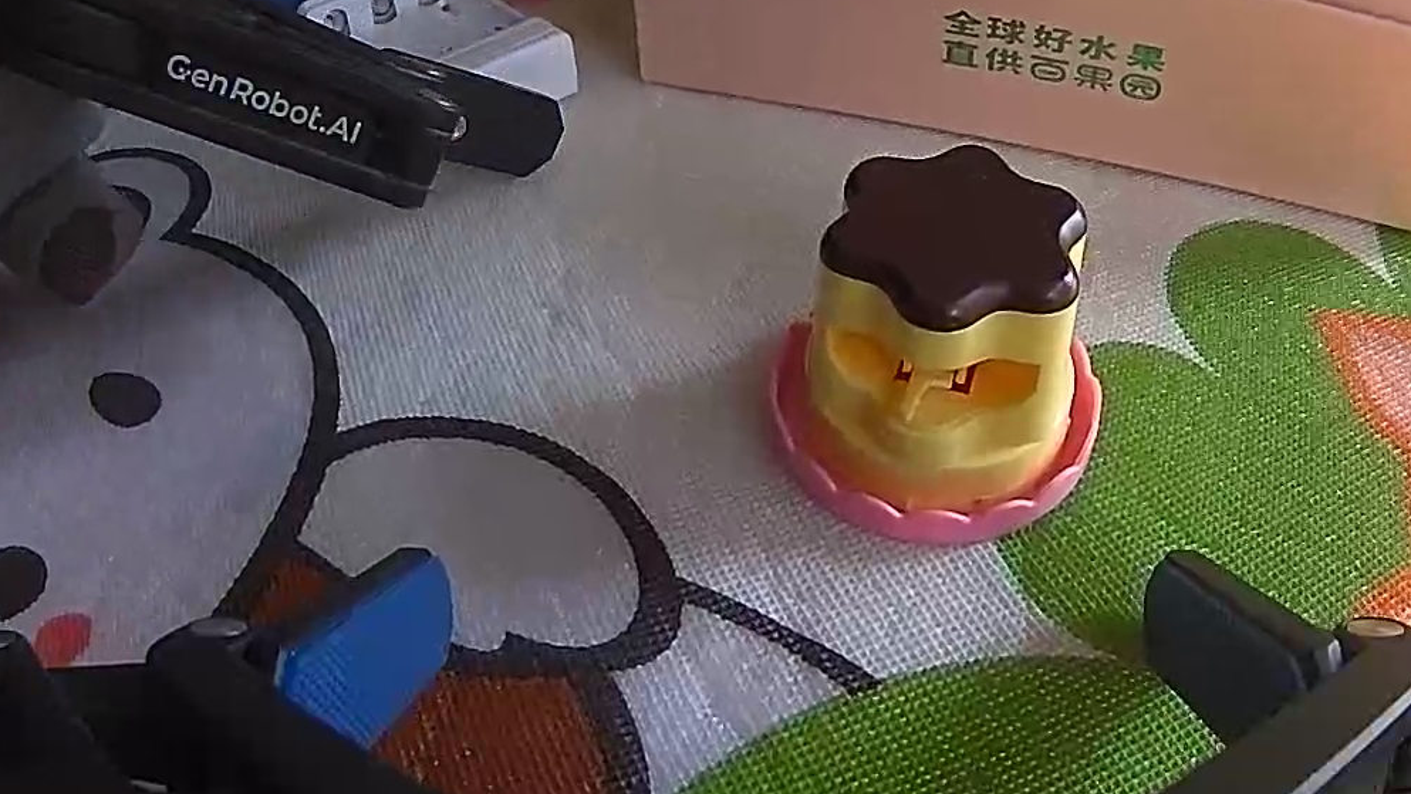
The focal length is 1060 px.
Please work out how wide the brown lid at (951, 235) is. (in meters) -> 0.038 meters
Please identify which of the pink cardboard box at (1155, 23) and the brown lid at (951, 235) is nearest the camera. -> The brown lid
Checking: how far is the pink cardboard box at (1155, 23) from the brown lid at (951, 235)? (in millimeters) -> 92 millimeters
